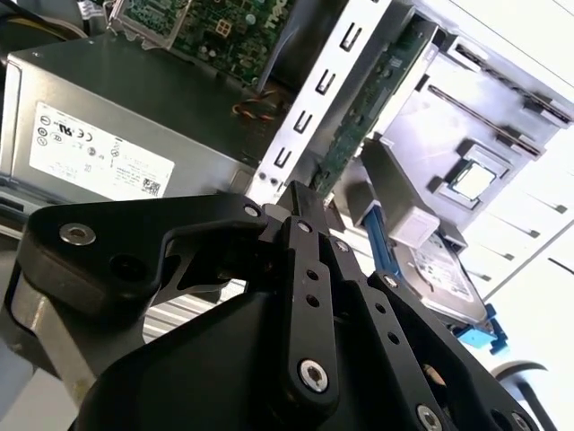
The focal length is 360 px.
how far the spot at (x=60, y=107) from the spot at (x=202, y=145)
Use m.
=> I'd say 0.078 metres.
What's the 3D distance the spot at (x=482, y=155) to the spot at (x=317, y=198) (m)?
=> Approximately 0.279 metres.
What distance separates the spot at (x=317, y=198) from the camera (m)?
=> I'd estimate 0.153 metres.
